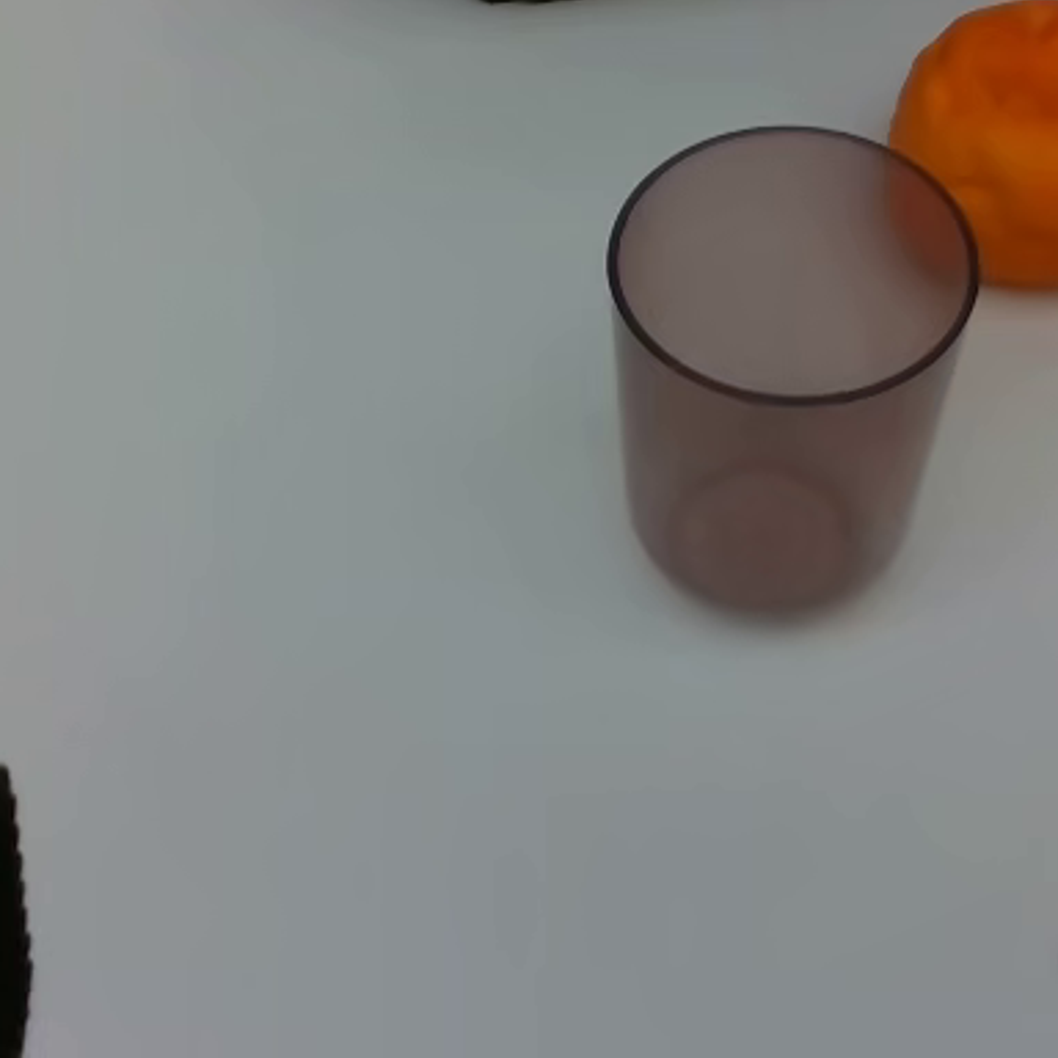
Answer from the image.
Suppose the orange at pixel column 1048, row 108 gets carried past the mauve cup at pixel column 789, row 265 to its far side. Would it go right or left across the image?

left

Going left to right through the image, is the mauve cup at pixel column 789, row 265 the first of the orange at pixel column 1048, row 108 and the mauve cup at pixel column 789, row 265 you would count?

yes

